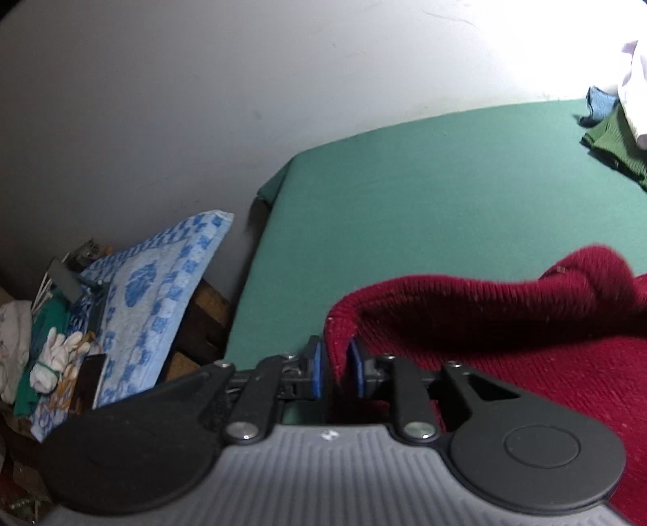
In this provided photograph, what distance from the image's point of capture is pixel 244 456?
2.09 inches

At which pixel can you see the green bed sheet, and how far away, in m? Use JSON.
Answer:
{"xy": [424, 182], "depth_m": 0.266}

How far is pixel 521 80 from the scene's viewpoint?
286 mm

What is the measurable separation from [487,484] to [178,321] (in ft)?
1.162

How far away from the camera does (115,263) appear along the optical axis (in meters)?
0.481

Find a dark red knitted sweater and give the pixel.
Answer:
(506, 323)

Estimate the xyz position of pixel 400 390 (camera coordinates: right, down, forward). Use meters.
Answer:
(0.019, 0.035, 0.082)

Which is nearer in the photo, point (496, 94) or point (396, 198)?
point (396, 198)

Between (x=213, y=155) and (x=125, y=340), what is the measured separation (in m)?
0.303

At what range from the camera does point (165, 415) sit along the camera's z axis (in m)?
0.061

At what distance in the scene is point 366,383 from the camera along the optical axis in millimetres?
102

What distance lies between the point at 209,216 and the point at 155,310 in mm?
166

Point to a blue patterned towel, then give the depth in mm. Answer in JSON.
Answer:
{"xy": [161, 291], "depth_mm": 340}

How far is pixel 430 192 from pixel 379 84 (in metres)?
0.187

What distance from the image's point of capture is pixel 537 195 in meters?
0.206

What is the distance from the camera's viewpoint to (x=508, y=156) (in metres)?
0.249

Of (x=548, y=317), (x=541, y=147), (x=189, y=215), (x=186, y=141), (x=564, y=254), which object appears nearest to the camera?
(x=548, y=317)

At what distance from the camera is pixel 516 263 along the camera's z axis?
178mm

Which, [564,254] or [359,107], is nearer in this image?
[564,254]

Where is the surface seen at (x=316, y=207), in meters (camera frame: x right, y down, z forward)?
(-0.019, -0.063, 0.303)
